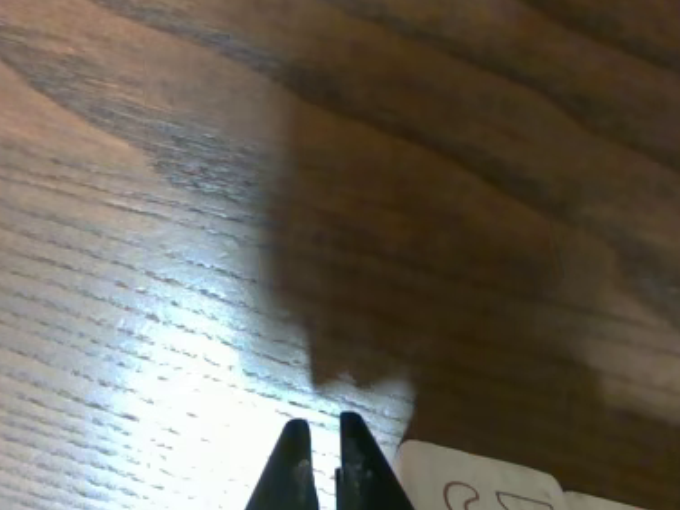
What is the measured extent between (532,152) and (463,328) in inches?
1.25

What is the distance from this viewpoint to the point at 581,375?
105 millimetres

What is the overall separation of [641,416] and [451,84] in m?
0.068

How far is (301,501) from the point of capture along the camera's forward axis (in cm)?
7.0

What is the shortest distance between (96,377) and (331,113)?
2.61 inches

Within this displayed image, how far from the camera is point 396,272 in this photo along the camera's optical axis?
0.334ft

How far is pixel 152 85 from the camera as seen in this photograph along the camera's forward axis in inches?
3.74

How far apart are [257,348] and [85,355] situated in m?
0.033

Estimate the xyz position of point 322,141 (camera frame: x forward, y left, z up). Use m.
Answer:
(0.097, 0.003, 0.019)

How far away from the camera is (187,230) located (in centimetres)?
10.1

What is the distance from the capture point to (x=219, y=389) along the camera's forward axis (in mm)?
109

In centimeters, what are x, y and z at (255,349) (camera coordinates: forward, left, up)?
(10.7, 1.5, -1.7)

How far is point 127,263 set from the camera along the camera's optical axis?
0.103 m

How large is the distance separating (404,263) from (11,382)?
7.9cm

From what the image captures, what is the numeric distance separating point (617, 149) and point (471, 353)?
41 mm

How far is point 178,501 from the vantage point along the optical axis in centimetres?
11.6

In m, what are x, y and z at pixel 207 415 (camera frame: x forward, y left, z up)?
(0.111, 0.025, -0.030)

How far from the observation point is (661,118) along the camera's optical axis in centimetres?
9.4
